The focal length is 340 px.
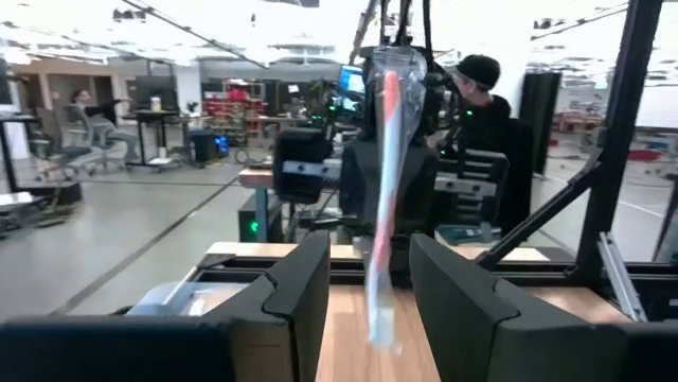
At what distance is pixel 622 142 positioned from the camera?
0.574 m

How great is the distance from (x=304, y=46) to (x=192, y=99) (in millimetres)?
1954

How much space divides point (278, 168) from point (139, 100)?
6091mm

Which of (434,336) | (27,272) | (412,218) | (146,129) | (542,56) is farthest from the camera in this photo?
(146,129)

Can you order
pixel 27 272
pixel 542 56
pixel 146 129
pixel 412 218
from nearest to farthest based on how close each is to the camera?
pixel 412 218 → pixel 27 272 → pixel 542 56 → pixel 146 129

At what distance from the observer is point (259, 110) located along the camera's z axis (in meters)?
5.476

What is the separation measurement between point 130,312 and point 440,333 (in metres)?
0.477

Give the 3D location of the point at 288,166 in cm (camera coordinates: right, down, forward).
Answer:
(-4.4, -2.3, 28.9)

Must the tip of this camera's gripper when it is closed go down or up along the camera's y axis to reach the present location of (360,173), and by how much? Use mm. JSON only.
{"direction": "up", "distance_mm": 34}

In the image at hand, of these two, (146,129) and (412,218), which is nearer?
(412,218)

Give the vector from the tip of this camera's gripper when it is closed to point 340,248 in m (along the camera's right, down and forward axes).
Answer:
(-0.011, 0.108, 0.684)

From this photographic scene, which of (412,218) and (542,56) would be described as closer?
(412,218)

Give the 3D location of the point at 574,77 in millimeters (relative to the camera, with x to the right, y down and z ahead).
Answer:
(3143, -1555, 4565)

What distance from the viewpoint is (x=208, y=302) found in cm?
48.1

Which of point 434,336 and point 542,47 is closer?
point 434,336

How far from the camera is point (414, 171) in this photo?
0.254m

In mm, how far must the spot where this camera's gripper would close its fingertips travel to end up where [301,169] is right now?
190

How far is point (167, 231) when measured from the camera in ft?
10.888

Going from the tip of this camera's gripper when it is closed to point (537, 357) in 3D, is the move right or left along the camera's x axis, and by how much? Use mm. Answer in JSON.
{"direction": "right", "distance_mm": 18}

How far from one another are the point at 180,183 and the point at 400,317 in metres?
5.220

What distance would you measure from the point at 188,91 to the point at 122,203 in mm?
2083

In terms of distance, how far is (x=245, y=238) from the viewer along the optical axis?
224.0 cm

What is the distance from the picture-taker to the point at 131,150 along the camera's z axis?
5.555 metres

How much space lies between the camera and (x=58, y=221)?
352.6 centimetres

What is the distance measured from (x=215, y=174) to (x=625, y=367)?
584.1cm

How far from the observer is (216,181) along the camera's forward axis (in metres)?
5.138

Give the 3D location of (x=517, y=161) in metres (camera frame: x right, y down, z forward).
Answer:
(0.829, -0.150, 1.603)
